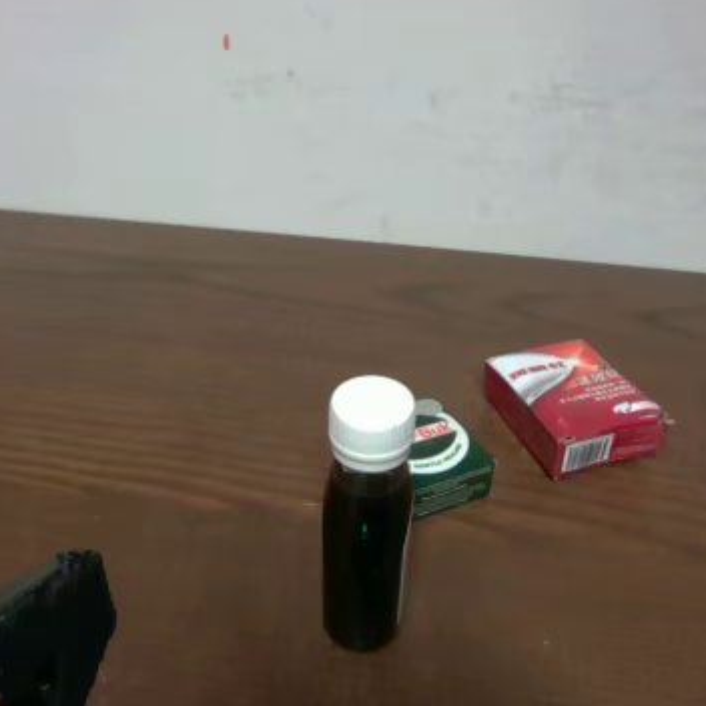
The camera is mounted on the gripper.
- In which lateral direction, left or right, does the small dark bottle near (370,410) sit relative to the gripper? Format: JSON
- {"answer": "left"}
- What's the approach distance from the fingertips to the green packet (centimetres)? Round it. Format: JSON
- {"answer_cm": 19}
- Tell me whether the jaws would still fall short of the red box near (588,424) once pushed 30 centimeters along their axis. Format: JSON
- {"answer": false}
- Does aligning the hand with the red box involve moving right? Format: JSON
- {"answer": true}
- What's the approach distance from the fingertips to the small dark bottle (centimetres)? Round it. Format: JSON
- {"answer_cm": 11}
